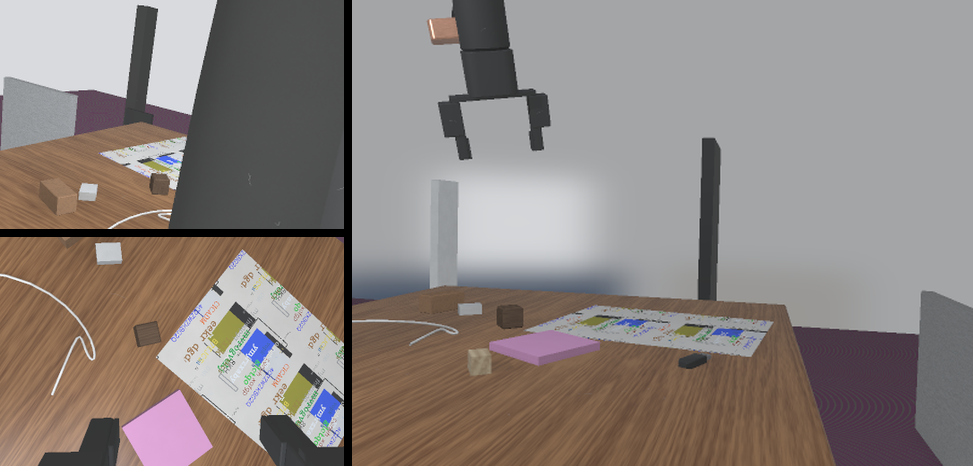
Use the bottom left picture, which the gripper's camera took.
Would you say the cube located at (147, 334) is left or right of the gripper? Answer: left
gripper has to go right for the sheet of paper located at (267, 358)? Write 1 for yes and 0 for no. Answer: 1
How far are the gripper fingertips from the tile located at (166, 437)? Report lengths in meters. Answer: 0.229
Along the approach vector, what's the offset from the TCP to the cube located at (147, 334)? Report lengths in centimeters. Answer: 20.7
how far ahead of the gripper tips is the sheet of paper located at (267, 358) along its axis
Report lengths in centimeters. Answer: 25.5
